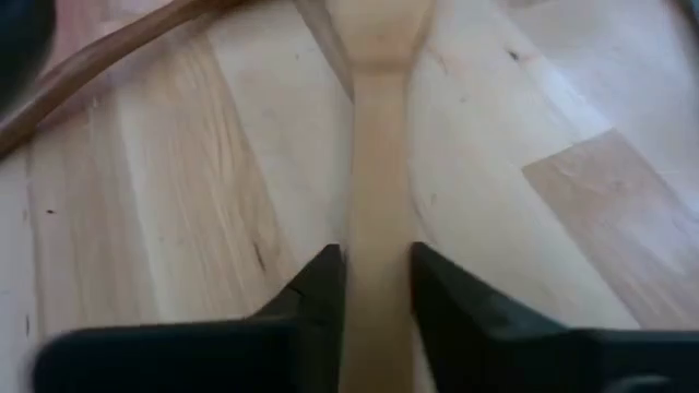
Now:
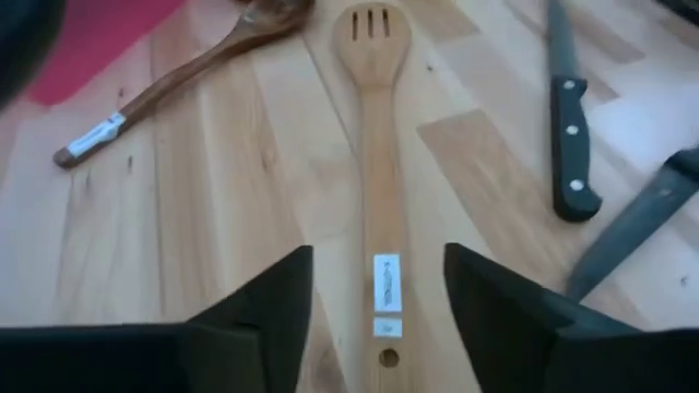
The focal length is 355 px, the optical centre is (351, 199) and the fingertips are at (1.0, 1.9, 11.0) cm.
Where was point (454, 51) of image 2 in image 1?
[541, 24]
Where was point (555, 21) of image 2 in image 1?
out of view
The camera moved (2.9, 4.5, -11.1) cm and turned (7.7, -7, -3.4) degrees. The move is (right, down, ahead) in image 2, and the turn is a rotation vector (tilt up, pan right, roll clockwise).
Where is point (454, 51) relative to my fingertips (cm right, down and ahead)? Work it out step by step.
Same point in image 1: (541, 24)
Lens distortion: small
Corrected for the turn = (541, 24) rotated by (-7.7, 7, 3.4) degrees = (598, 82)
Disparity in x = 598 - 454 = 144 px
Pixels from centre = 598 - 351 = 247 px
Depth = (focal length * move right - pixels from centre * move ahead) / disparity = (355 * 2.9 - 247 * (-11.1)) / 144 = (1029.5 - (-2741.7)) / 144 = 3771.2 / 144 = 26.2 cm
Right of the camera = (x - centre x) * depth / focal length = (454 - 351) * 26.2 / 355 = 7.6 cm
Down from the camera = (y - centre y) * depth / focal length = (51 - 199) * 26.2 / 355 = -10.9 cm
From the fingertips = (right, down, depth) - fingertips = (7.6, -10.9, 26.2) - (1.0, 1.9, 11.0) = (6.6, -12.8, 15.2) cm
Between the fingers? no
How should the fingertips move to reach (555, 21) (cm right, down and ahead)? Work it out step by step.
Same point in image 1: out of view, so can't triangulate
Estimated depth ~ 27.1 cm
Right of the camera ~ 15.8 cm
Down from the camera ~ -13.8 cm
From the fingertips = (right, down, depth) - fingertips = (15.8, -13.8, 27.1) - (1.0, 1.9, 11.0) = (14.8, -15.7, 16.1) cm
Between the fingers? no
